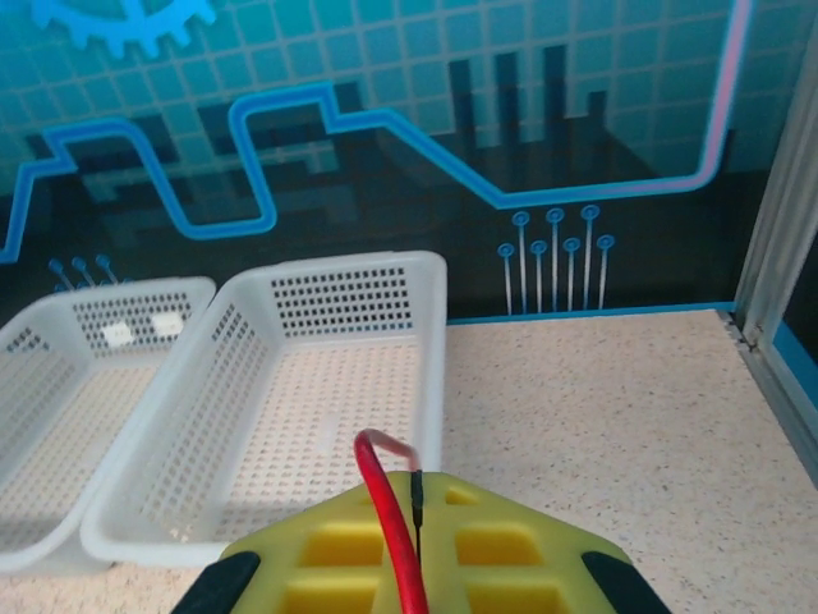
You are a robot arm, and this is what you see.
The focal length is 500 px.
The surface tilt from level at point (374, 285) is 77 deg.
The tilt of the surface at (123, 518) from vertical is 17 deg.
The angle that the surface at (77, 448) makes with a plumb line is 90 deg.
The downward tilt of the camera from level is 37 deg.
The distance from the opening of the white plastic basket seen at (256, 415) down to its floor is 3.9in.
